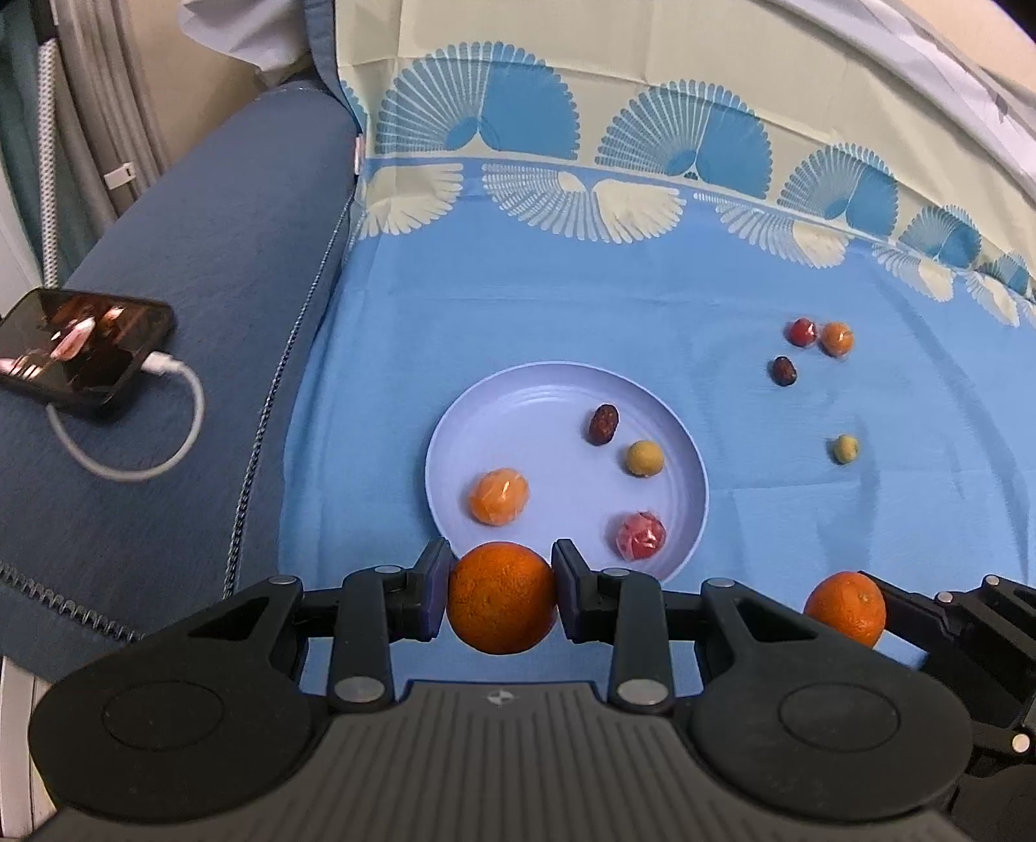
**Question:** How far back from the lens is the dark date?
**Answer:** 13.8 inches.

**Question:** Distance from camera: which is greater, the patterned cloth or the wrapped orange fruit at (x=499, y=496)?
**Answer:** The patterned cloth.

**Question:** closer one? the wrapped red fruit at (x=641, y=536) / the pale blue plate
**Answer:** The wrapped red fruit.

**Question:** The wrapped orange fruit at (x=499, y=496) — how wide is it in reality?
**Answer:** 1.4 inches.

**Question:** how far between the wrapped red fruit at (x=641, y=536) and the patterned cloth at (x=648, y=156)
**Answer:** 20.8 inches.

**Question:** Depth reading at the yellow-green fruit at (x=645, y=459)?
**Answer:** 13.2 inches.

